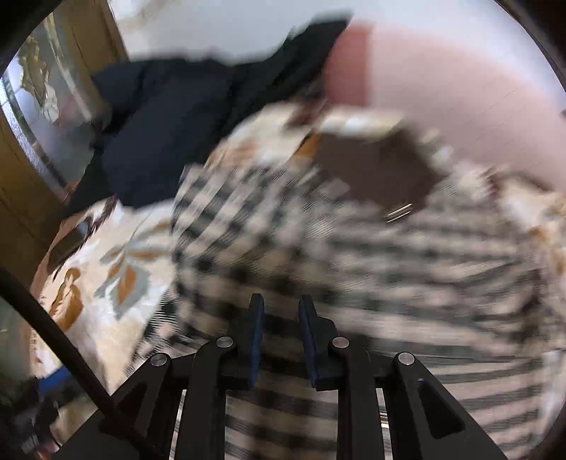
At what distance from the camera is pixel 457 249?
0.159 metres

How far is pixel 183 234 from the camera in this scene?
0.198 meters

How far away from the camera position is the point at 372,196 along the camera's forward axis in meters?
0.214

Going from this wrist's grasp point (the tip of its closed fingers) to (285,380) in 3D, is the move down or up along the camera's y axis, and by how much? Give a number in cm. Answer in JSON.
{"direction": "down", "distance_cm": 6.2}

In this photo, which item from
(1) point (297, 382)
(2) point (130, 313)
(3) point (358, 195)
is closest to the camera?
(1) point (297, 382)

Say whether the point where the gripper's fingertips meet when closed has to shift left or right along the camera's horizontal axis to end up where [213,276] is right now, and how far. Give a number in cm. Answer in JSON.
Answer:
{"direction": "left", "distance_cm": 5.5}

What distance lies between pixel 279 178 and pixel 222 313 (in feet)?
0.535

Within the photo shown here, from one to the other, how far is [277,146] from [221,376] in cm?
30.8

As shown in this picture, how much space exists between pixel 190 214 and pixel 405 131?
0.291 meters

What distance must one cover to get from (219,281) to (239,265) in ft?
0.071

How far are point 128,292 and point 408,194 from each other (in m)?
0.323

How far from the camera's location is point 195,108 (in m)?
0.258

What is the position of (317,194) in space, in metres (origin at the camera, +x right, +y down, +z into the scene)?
(0.040, -0.052, 0.228)

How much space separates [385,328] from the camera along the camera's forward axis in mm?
142

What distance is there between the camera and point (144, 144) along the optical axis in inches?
9.93

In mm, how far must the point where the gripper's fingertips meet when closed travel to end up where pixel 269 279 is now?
45

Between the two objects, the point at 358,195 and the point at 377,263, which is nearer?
the point at 377,263

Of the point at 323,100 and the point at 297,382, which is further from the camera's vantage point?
the point at 323,100

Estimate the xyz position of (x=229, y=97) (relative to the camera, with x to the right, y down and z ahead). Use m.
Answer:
(-0.079, -0.231, 0.282)

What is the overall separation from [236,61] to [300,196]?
0.382m

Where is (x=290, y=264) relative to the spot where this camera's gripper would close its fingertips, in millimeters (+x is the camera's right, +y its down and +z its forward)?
(8, -18, 52)

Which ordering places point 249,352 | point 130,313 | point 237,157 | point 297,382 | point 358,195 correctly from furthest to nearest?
point 237,157, point 358,195, point 130,313, point 297,382, point 249,352

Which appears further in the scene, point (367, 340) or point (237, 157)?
point (237, 157)

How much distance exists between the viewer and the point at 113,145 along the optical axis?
25.9 cm

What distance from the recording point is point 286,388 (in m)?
0.128

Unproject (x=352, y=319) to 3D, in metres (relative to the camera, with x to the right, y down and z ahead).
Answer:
(0.055, 0.058, 0.151)

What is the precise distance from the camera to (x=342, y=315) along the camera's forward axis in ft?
0.504
